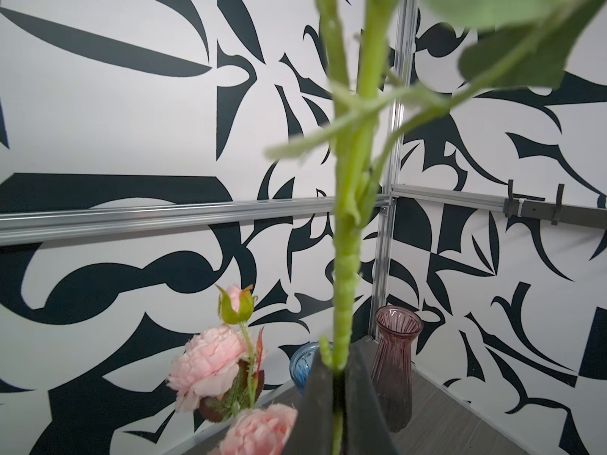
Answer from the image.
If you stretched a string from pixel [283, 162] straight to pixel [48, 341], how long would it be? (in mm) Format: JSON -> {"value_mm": 438}
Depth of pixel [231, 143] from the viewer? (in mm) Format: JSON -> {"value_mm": 480}
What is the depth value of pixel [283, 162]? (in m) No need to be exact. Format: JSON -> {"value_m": 0.55}
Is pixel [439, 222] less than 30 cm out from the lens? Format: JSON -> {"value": false}
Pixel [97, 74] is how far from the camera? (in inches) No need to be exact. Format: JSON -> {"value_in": 14}
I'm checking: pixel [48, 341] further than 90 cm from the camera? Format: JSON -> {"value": false}
